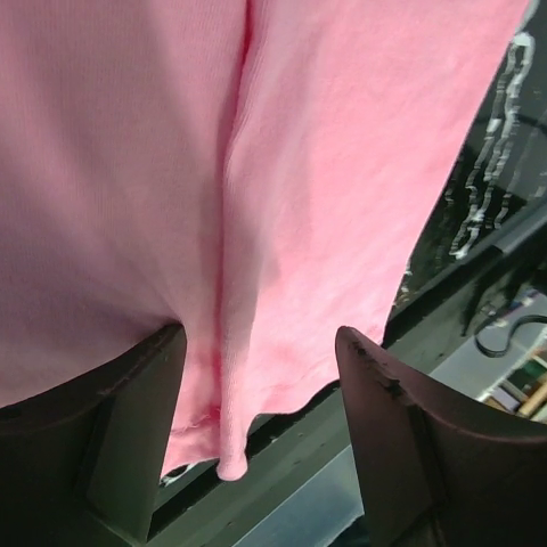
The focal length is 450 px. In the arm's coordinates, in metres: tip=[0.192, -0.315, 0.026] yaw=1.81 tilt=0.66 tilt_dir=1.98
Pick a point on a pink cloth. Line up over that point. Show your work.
Pink cloth: at (124, 168)
Where the gripper would land: (239, 318)
Error right in the image ≈ -0.027 m
Error up in the image ≈ 0.064 m
Image right, in the arm's axes = (cos(yaw), sin(yaw)) = (cos(1.81), sin(1.81)) = (-0.237, 0.972)
Image up, in the arm's axes = (-sin(yaw), cos(yaw)) = (-0.972, -0.237)
Move = error right * image right + error up * image up = -0.027 * (-0.237, 0.972) + 0.064 * (-0.972, -0.237) = (-0.056, -0.041) m
Goal = tip + move = (0.192, -0.315) + (-0.056, -0.041) = (0.136, -0.356) m
Distance to move = sqrt((-0.056)^2 + (-0.041)^2) = 0.069 m
Lined up already (within 0.02 m)? 0.069 >= 0.02, so no
